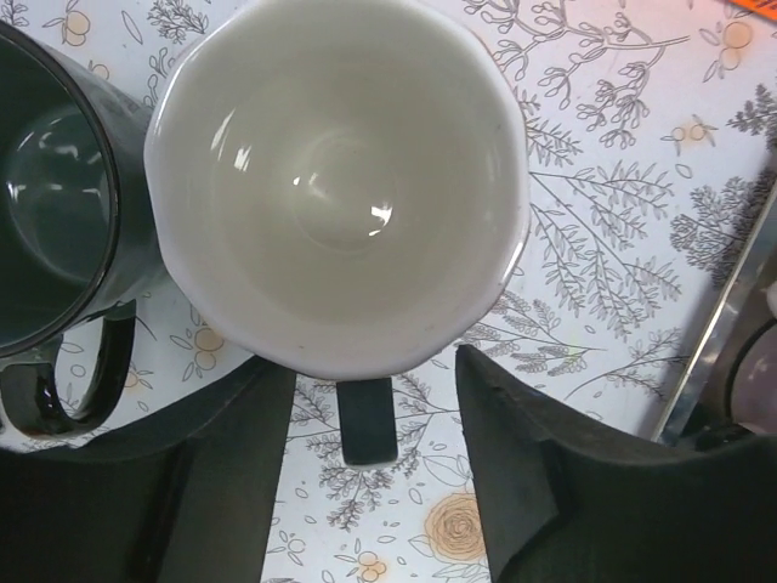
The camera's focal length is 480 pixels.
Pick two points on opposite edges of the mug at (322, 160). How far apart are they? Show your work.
Actual size ~ 8.1 cm
Edges: (203, 40), (479, 318)
Size in pixels = sqrt((479 - 203)**2 + (318 - 40)**2) = 392 px
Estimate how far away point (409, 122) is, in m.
0.111
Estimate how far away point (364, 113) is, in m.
0.111
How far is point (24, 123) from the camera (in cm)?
19.0
